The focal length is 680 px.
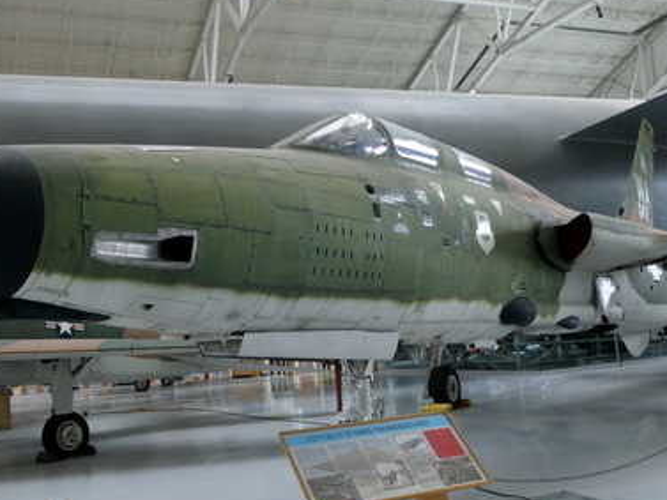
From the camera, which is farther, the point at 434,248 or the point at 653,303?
the point at 653,303

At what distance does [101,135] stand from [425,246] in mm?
5675

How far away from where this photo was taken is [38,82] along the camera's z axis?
8958 mm

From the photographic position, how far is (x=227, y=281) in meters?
3.51

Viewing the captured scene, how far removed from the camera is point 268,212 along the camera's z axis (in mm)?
3742

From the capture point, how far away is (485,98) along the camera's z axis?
38.8 ft

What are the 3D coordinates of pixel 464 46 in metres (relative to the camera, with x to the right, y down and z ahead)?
(4.96, -7.81, 26.97)

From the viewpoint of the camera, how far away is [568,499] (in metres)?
5.09

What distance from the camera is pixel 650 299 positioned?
28.5ft

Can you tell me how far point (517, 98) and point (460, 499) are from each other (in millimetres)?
8597

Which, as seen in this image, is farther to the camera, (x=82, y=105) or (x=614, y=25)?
(x=614, y=25)

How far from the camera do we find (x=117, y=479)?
6716mm

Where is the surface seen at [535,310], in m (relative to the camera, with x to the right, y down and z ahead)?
(1.67, 0.51, 5.85)

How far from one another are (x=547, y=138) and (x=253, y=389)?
40.3ft

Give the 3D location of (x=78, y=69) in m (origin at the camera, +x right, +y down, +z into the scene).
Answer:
(-8.78, -6.22, 22.73)

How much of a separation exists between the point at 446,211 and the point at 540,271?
155cm

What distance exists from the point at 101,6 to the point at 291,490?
60.6 ft

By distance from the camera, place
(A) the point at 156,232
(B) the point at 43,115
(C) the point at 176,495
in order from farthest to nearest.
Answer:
(B) the point at 43,115
(C) the point at 176,495
(A) the point at 156,232

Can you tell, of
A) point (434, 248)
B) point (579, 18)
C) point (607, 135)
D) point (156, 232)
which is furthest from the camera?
point (579, 18)

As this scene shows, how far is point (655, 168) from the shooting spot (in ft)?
40.7

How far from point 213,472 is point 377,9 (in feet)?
64.3

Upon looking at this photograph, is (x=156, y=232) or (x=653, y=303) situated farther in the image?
(x=653, y=303)

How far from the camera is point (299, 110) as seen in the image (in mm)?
10097
